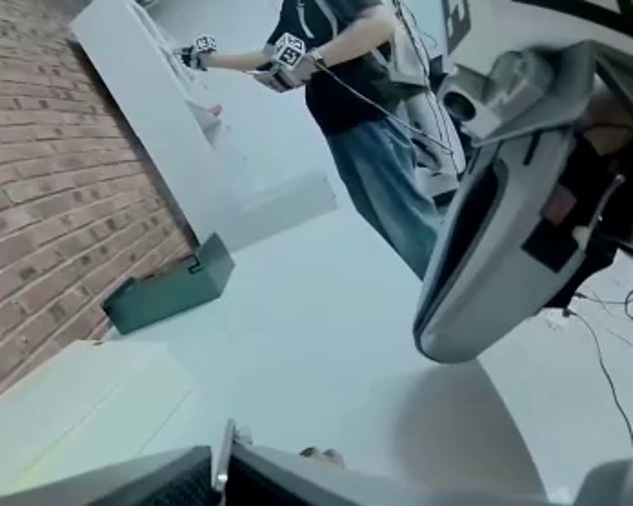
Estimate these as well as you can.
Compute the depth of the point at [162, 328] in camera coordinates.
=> Estimated at 15.3 in.
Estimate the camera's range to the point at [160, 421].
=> The depth is 7.2 in.
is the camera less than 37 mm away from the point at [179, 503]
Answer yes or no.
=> no
